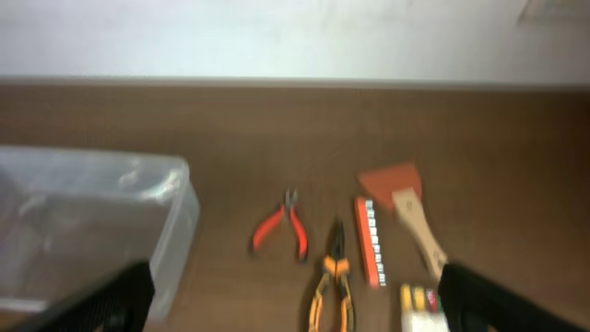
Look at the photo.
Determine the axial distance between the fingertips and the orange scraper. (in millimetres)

337

